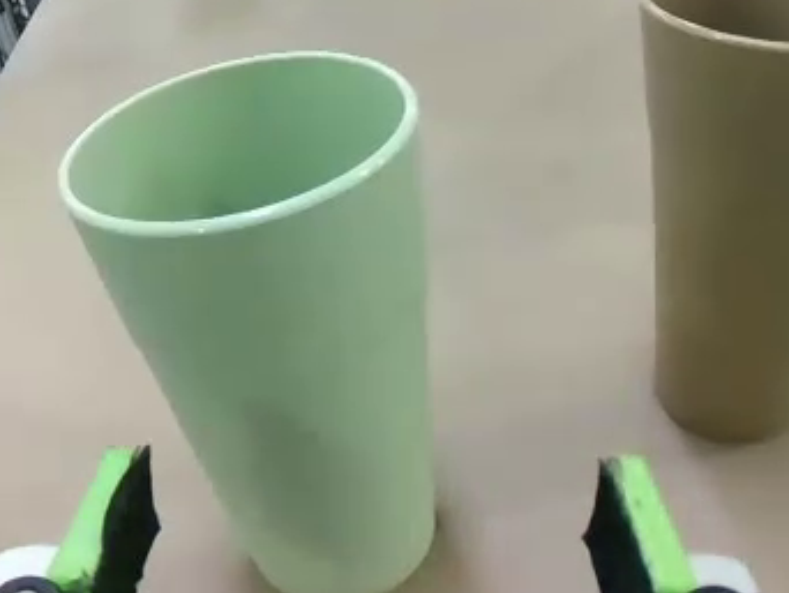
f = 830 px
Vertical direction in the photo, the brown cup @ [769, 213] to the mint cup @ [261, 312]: down.
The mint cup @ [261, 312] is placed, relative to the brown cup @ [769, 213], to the left in this shot.
